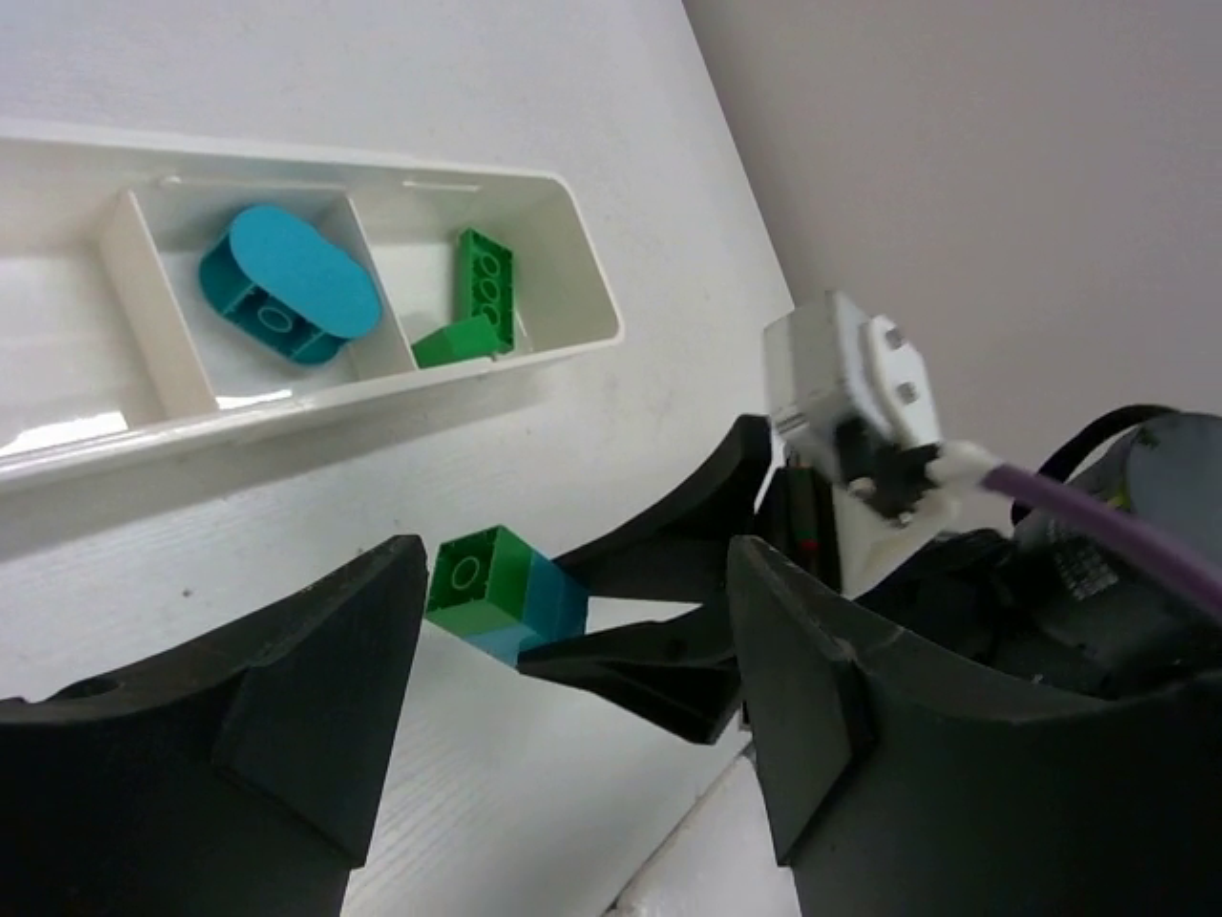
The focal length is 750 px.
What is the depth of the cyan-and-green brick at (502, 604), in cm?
28.4
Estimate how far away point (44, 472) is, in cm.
18.9
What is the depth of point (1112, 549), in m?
0.178
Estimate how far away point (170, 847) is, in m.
0.064
